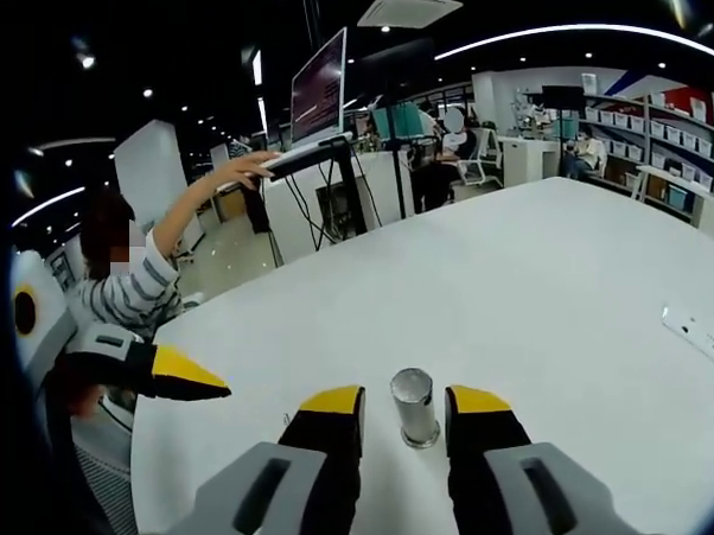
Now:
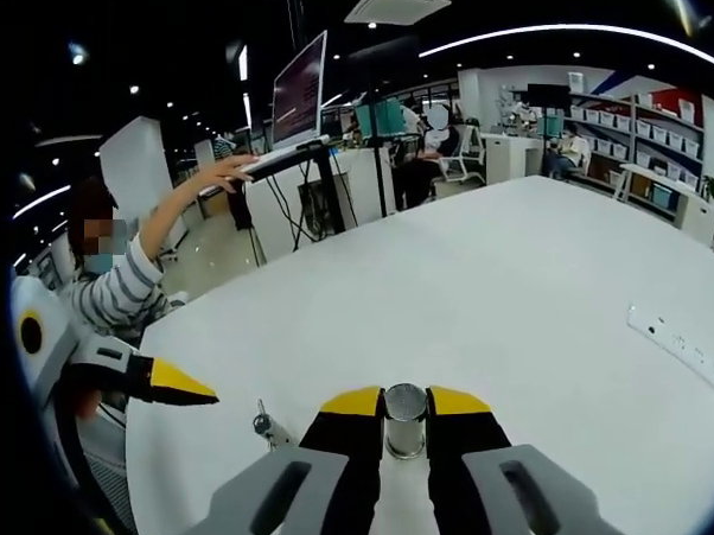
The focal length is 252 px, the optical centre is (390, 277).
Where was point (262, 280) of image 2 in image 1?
[280, 280]
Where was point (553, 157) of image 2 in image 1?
[570, 159]
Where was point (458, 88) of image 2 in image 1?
[472, 91]
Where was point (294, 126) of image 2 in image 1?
[314, 124]
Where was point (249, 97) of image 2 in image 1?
[264, 102]
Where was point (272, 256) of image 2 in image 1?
[290, 258]
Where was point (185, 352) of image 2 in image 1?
[198, 353]
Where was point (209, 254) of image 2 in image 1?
[226, 257]
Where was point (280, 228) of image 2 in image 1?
[299, 230]
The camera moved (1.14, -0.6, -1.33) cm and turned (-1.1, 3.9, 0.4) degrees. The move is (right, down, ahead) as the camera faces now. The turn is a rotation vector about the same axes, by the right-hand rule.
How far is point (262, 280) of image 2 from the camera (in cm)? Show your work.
Same point in image 1: (280, 280)
Lens distortion: too large to triangulate
Estimated depth: about 35.0 cm
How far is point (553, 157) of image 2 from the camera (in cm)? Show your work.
Same point in image 1: (570, 159)
Lens distortion: too large to triangulate
Estimated depth: about 278.3 cm
